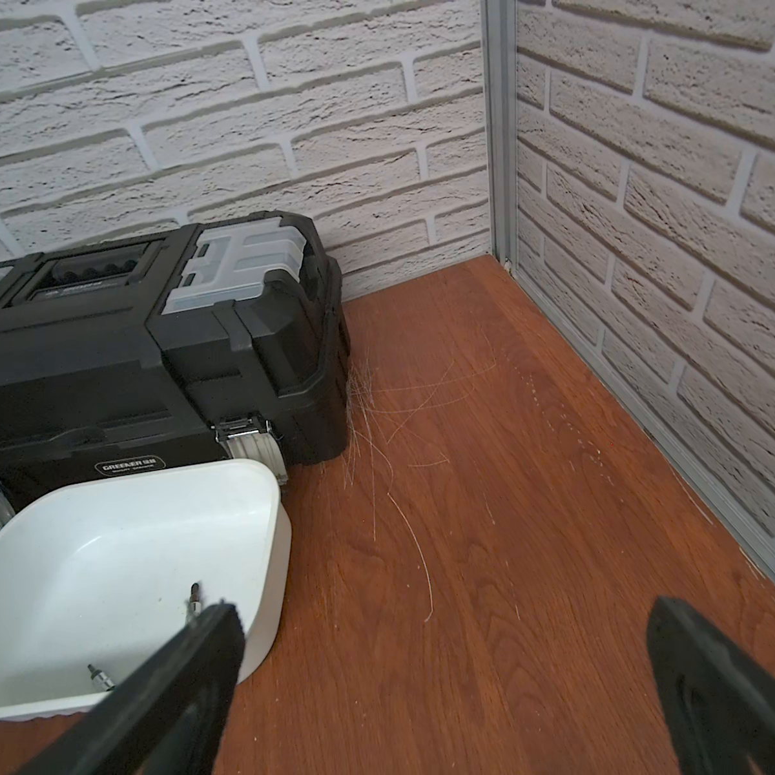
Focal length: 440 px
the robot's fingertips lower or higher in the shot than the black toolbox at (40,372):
lower
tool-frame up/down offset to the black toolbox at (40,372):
2.2 inches down
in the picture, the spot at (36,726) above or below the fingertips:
below
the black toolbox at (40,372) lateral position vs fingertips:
12.4 inches to the left
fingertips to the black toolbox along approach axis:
9.2 inches
